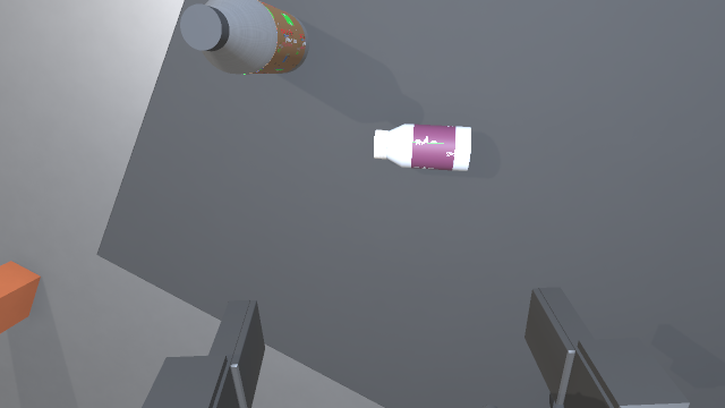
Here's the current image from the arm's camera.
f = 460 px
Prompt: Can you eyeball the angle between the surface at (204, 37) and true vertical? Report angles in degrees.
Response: 90

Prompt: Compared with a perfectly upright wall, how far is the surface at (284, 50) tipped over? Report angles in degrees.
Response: 0

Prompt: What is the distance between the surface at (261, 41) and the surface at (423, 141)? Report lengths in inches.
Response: 7.1

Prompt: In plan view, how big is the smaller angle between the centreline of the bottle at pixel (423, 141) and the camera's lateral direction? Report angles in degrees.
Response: 2

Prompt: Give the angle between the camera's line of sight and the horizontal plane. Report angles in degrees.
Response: 72

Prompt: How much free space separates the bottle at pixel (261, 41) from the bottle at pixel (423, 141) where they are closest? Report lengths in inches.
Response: 4.1

